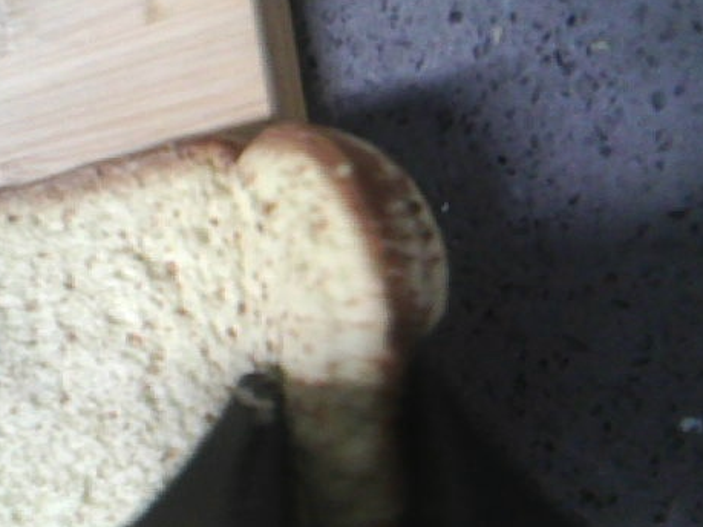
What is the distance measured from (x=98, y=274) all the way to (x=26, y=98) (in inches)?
2.02

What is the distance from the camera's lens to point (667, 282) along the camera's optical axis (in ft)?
0.438

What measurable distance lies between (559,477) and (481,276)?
0.039 metres

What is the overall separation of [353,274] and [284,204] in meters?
0.017

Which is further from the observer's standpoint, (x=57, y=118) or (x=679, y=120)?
(x=57, y=118)

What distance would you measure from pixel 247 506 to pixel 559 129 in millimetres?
90

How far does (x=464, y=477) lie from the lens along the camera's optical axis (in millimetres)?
84

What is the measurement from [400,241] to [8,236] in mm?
81

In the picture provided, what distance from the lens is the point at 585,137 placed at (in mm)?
136

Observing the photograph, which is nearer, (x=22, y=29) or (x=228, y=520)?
(x=228, y=520)

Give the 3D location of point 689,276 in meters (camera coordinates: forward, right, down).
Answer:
(0.132, 0.058, 0.002)

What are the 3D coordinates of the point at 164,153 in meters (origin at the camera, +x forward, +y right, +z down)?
(0.130, -0.033, -0.019)

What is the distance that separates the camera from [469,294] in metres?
0.146

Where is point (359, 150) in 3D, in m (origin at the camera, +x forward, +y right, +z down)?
(0.109, 0.001, -0.016)

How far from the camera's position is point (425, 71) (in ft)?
0.476

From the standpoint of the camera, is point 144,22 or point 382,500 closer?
point 382,500

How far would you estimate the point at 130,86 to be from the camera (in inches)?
5.89

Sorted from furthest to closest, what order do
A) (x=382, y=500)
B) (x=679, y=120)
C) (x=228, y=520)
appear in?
(x=679, y=120) → (x=382, y=500) → (x=228, y=520)

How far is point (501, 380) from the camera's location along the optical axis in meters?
0.145

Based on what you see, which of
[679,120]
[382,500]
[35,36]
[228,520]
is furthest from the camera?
[35,36]

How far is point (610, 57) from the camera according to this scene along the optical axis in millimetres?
133

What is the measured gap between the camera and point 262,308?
4.69 inches

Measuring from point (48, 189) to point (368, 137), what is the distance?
62mm
